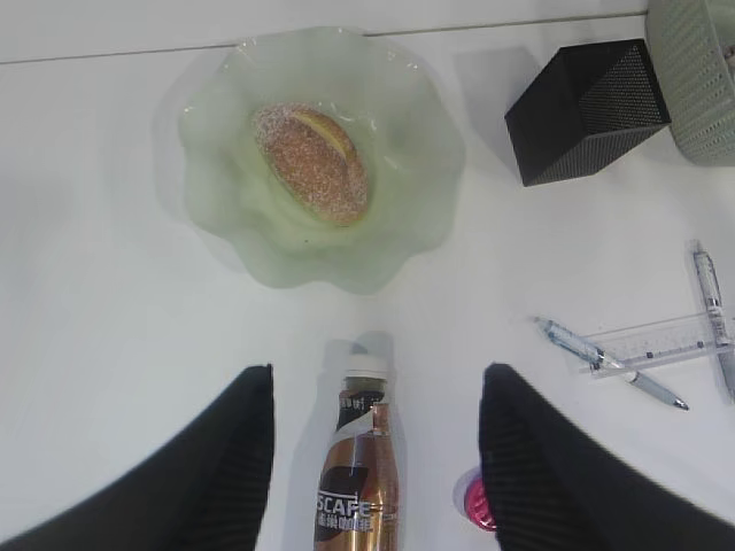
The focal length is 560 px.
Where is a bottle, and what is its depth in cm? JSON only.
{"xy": [356, 519], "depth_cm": 37.4}
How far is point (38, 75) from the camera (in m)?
0.46
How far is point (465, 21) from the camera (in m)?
0.54
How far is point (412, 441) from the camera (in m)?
0.45
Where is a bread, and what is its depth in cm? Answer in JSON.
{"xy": [312, 155], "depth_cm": 41.7}
